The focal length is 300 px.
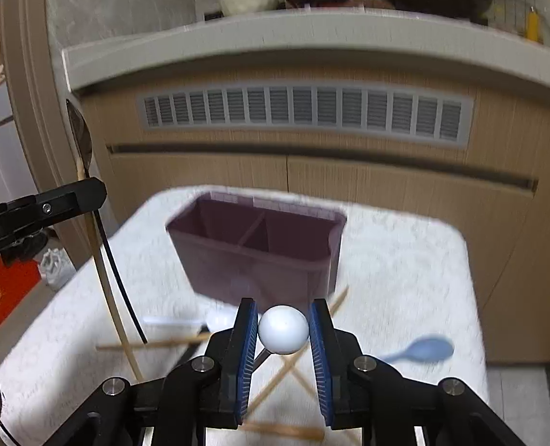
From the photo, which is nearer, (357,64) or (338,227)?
(338,227)

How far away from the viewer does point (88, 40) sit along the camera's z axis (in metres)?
0.516

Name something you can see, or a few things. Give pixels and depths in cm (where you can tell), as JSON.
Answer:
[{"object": "white spoon", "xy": [192, 322], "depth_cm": 33.5}, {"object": "lace-covered table", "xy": [419, 259]}, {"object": "blue spoon", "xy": [421, 350], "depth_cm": 26.2}]

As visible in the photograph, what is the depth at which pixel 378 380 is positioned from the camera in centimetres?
7.0

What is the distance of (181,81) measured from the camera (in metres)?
0.466

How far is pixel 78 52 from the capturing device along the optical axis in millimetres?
493

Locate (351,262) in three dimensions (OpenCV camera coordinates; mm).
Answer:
(106, 54, 400)

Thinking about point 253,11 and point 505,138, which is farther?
point 253,11

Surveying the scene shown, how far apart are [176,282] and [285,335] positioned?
321mm

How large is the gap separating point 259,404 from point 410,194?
0.383m

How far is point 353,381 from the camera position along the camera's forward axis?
7.4cm

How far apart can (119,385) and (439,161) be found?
47.1 centimetres

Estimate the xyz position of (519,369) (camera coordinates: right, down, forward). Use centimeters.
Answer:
(78.6, 47.0, 62.2)

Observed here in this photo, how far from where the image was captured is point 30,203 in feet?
0.338

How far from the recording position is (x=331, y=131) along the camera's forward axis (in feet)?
1.435

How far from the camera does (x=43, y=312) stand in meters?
0.344

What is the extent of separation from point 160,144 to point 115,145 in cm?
14.4

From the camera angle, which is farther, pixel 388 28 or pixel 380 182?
pixel 380 182
